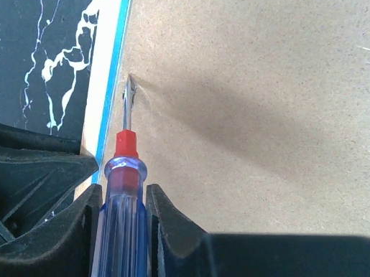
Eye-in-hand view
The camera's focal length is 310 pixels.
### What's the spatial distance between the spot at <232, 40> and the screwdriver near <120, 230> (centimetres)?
Approximately 11.5 cm.

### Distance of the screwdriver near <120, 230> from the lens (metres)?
Approximately 0.118 m.

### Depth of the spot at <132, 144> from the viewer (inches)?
Approximately 6.1 in.

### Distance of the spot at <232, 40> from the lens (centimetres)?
Approximately 17.3 cm.

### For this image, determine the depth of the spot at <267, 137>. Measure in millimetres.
Approximately 182 mm.

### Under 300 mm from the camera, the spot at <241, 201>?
Yes.

